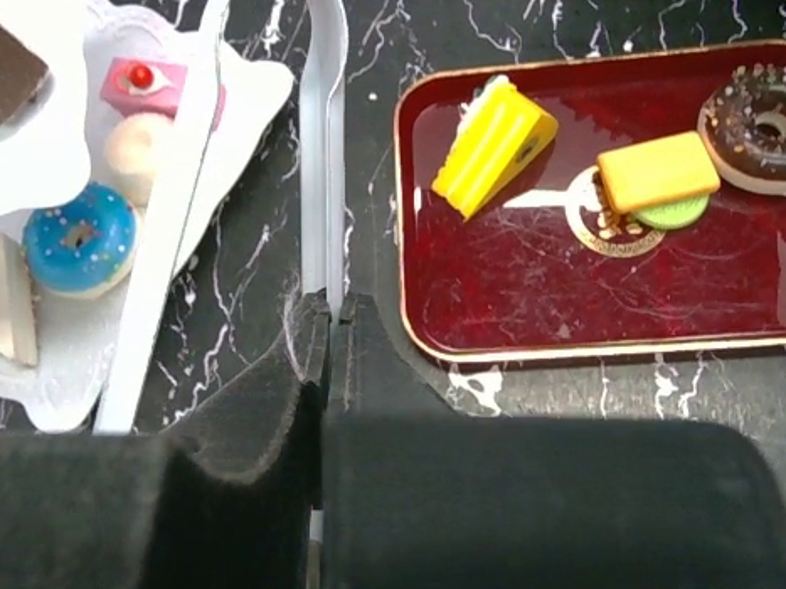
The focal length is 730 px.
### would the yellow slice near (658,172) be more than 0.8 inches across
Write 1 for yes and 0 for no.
1

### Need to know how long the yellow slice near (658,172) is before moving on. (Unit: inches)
2.2

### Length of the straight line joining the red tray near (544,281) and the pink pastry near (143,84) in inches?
10.0

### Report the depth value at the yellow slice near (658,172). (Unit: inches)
15.0

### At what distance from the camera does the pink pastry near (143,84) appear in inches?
16.7

